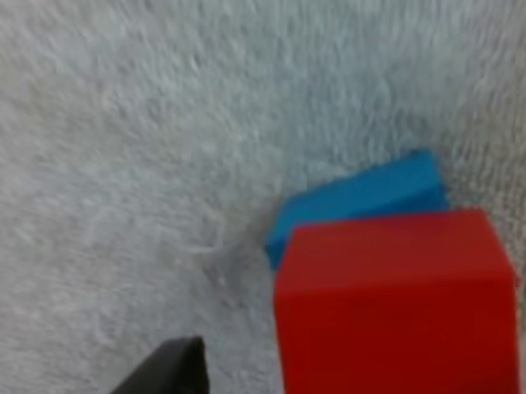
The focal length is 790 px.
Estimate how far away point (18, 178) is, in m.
0.201
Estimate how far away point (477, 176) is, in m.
0.199
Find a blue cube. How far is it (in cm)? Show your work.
Position in the image: (362, 197)
Edges: (265, 237), (440, 176)
Apparent size = √((440 − 265)² + (237 − 176)²) = 185 px
Real size ≈ 4.0 cm
Distance = focal length × real size ÷ apparent size = 790 × 4.0 ÷ 185 = 17.1 cm
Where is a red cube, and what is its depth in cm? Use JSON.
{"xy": [394, 329], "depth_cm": 12.1}
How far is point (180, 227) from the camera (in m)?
0.205
